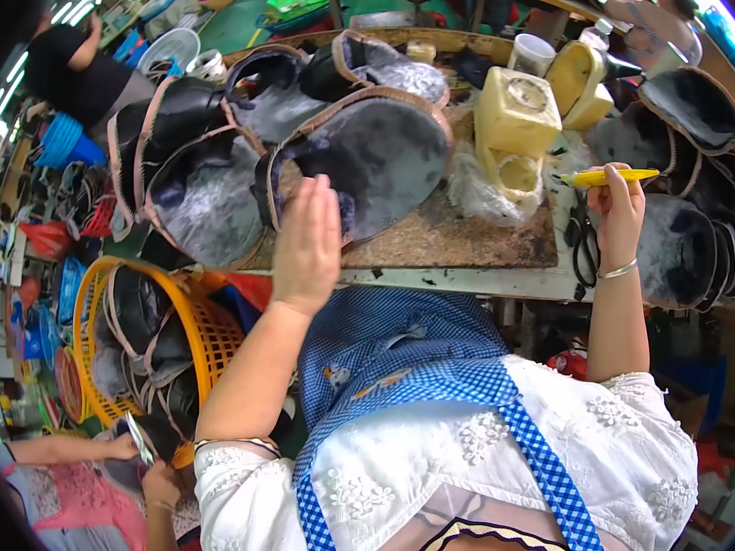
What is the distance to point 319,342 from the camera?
22.26 inches

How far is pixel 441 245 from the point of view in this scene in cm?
39.7

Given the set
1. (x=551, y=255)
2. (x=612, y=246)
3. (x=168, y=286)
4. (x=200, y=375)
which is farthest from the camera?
(x=168, y=286)

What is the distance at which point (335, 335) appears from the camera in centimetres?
56.8

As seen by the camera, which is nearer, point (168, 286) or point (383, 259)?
point (383, 259)

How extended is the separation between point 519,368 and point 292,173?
0.434 m

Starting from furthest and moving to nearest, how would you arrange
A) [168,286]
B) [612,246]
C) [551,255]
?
[168,286], [551,255], [612,246]

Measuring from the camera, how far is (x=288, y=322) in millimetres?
304

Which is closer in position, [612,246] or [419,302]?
[612,246]

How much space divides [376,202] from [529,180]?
240 millimetres

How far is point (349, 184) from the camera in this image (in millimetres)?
383

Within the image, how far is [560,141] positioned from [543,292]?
335 mm

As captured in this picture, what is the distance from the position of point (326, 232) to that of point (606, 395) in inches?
12.37

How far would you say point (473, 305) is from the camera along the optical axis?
55.0 centimetres

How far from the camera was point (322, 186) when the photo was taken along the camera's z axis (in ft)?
0.902

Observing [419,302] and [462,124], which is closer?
[462,124]

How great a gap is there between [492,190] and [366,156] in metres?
0.182

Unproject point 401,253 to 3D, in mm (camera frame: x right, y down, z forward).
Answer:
(48, -31, 399)

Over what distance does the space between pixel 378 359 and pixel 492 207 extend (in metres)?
0.297

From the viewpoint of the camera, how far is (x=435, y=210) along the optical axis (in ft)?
1.325

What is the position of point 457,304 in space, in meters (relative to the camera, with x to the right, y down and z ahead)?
(0.177, 0.058, 0.537)

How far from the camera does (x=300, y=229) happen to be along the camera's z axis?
273mm

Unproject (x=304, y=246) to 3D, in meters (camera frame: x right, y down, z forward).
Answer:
(-0.064, -0.029, 0.279)
